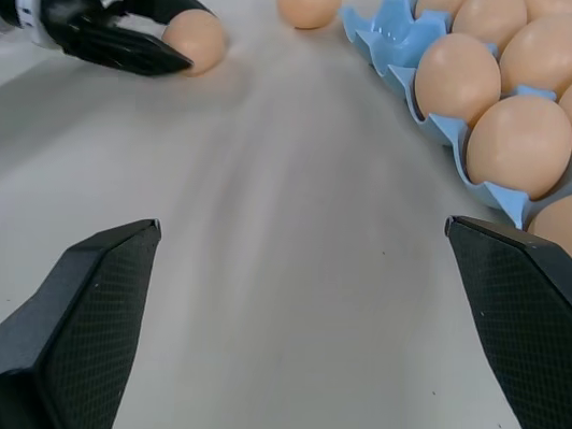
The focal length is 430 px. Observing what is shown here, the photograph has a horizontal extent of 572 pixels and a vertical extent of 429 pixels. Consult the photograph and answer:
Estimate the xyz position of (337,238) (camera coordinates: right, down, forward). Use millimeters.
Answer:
(25, 11, 207)

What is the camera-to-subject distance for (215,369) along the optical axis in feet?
0.574

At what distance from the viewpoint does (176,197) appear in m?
0.234

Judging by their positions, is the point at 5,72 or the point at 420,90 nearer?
the point at 420,90

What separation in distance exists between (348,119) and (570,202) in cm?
13.2

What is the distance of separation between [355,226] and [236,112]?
0.384ft

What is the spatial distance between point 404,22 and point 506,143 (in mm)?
143

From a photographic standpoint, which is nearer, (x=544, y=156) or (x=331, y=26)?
(x=544, y=156)

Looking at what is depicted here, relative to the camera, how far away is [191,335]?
0.185m

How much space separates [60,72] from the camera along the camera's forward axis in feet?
1.045

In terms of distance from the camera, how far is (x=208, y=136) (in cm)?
26.2

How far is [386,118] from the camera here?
0.256m

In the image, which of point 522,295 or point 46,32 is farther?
point 46,32

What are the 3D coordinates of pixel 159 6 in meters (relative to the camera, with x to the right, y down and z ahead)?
(-0.097, -0.159, 0.316)

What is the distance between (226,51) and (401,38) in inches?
5.10

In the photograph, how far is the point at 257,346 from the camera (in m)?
0.179

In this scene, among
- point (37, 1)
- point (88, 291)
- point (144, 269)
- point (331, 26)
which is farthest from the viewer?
point (331, 26)

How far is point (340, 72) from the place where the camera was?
0.946ft

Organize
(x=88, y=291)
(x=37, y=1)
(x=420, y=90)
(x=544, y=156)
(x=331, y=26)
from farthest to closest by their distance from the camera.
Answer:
1. (x=331, y=26)
2. (x=37, y=1)
3. (x=420, y=90)
4. (x=544, y=156)
5. (x=88, y=291)

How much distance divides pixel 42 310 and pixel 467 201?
0.657 ft

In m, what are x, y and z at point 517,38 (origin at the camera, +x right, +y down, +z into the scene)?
(0.121, -0.092, 0.216)

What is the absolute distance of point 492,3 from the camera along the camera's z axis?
0.234 metres

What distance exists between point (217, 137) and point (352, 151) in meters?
0.083
